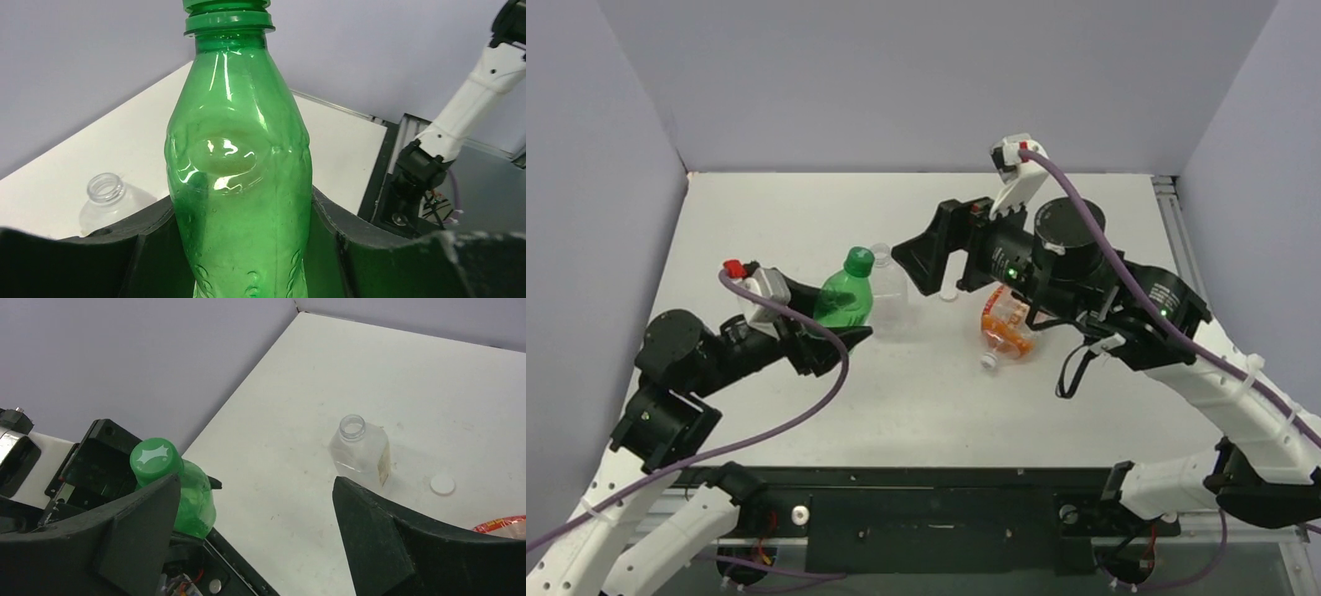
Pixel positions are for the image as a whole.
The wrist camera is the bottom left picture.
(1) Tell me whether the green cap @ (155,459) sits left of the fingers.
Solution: Yes
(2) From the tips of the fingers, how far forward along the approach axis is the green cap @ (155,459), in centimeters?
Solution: Something like 2.0cm.
